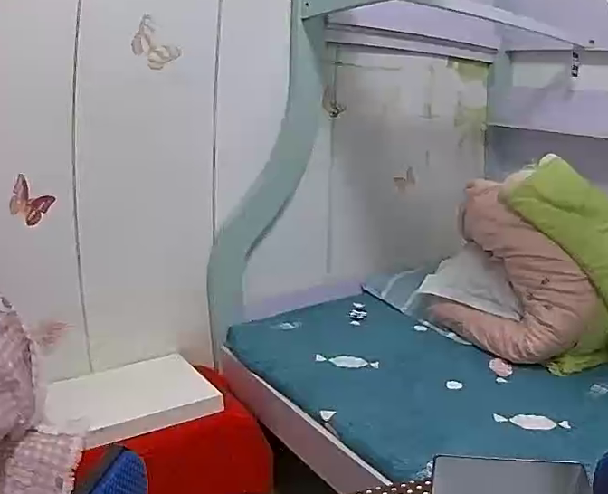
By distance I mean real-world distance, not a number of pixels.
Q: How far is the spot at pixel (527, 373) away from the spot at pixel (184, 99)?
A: Approx. 1.18 metres
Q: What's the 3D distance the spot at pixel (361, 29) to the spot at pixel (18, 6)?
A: Approx. 1.03 metres
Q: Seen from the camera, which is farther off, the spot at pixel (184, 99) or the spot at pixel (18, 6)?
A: The spot at pixel (184, 99)
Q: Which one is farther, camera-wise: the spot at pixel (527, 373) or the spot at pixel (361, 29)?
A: The spot at pixel (361, 29)
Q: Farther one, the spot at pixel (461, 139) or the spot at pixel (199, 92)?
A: The spot at pixel (461, 139)
